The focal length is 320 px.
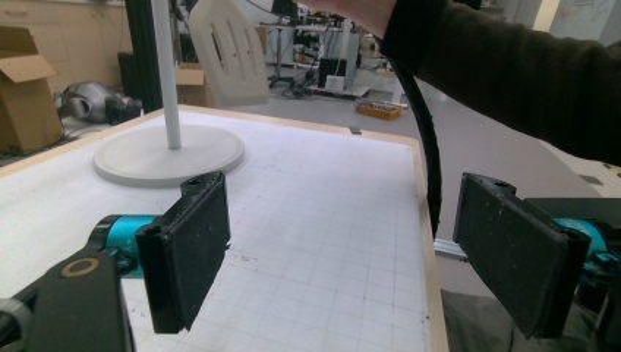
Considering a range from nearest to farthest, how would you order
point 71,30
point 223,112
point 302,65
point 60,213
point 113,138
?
point 60,213 → point 113,138 → point 223,112 → point 71,30 → point 302,65

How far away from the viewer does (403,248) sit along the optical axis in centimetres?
32.4

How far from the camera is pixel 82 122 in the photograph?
2.182 metres

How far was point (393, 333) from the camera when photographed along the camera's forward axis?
0.771 ft

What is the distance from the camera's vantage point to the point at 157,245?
6.5 centimetres

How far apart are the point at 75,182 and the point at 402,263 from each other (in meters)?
0.397

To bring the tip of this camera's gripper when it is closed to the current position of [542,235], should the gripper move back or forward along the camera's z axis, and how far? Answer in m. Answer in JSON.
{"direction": "back", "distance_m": 0.047}

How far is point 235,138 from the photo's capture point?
52.9 centimetres

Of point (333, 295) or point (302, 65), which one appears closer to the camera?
point (333, 295)

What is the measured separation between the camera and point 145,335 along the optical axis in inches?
8.64

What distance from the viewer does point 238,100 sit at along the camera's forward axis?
29.7 cm

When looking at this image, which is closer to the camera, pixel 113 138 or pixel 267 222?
pixel 267 222

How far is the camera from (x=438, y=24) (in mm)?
340

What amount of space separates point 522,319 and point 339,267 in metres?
0.227

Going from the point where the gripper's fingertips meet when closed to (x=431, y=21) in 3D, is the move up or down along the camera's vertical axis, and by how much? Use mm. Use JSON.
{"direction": "up", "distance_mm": 174}

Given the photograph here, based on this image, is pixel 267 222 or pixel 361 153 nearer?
pixel 267 222

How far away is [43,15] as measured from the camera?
227.5 cm

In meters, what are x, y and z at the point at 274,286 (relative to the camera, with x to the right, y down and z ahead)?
(-0.030, 0.093, 0.267)

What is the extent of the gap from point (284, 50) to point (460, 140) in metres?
2.543

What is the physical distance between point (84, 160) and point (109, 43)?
3018 mm

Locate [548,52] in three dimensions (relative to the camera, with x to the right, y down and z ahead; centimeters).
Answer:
(23.9, -12.4, 31.7)

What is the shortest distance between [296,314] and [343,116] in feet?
9.309

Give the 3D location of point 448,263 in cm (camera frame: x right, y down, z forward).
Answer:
(57.4, 36.2, 131.7)

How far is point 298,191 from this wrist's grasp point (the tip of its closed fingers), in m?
0.300

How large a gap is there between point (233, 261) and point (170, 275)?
0.234m

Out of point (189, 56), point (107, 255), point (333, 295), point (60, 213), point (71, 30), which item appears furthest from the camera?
point (189, 56)

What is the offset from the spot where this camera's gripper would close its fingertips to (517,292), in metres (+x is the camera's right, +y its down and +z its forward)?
(0.039, 0.020, -0.040)
